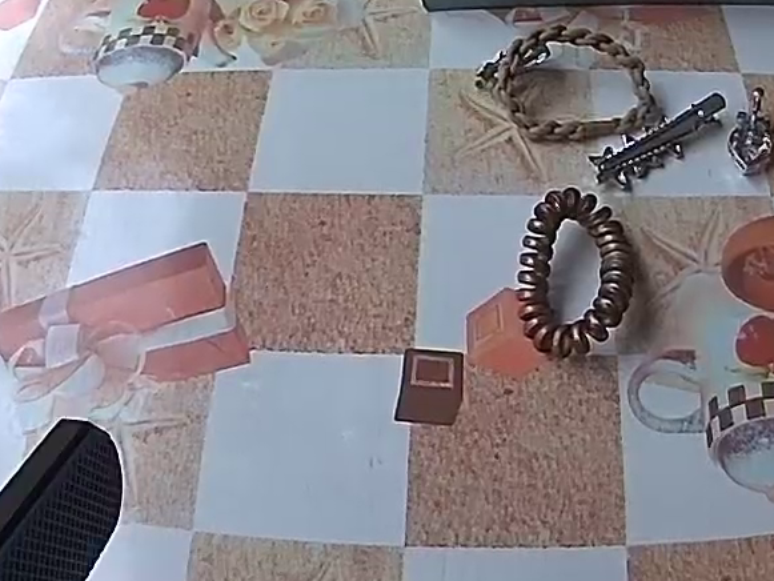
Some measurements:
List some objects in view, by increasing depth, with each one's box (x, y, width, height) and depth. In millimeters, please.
- brown braided bracelet: [517, 188, 117, 170]; 260 mm
- brown braided bracelet: [476, 23, 186, 118]; 318 mm

